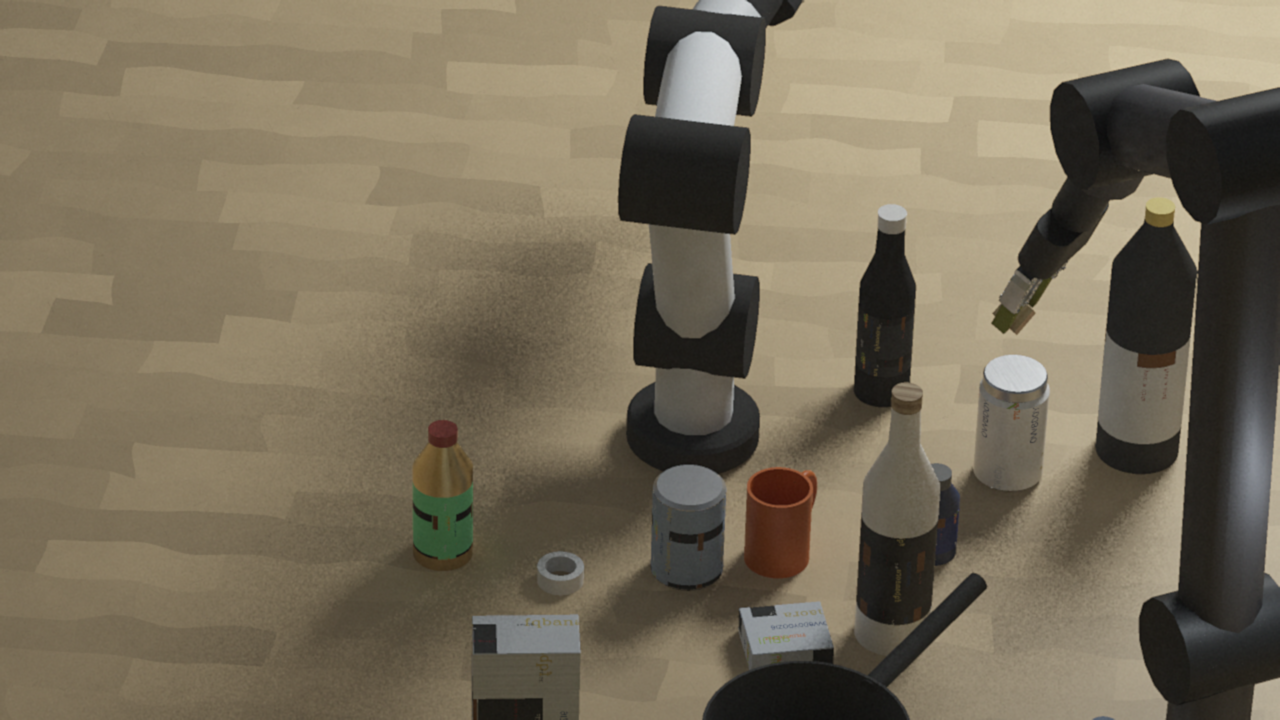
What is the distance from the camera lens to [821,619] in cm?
530.7

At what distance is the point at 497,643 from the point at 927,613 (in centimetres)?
49.6

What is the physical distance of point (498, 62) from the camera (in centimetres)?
616.5

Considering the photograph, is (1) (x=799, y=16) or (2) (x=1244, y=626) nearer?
(2) (x=1244, y=626)

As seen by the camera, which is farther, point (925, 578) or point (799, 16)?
point (799, 16)

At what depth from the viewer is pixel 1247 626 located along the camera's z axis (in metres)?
4.999

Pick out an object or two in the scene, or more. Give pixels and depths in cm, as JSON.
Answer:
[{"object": "bottle", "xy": [442, 501], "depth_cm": 534.9}]

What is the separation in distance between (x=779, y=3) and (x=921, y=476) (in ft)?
2.473

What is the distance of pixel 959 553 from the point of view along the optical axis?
17.862ft

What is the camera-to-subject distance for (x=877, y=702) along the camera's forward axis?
16.750ft

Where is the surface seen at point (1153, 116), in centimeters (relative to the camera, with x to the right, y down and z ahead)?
(47.3, -22.4, 490.3)

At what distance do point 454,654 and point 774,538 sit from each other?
349 mm

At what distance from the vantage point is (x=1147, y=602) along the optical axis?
503.7 centimetres

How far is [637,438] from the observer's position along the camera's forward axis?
5.544 meters

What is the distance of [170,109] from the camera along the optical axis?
19.918ft

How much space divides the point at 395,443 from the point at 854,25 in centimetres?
97.0

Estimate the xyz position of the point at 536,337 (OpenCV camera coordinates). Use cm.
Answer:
(-11.2, -2.4, 573.1)

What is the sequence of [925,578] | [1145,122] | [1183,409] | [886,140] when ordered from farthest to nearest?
[886,140]
[1183,409]
[925,578]
[1145,122]
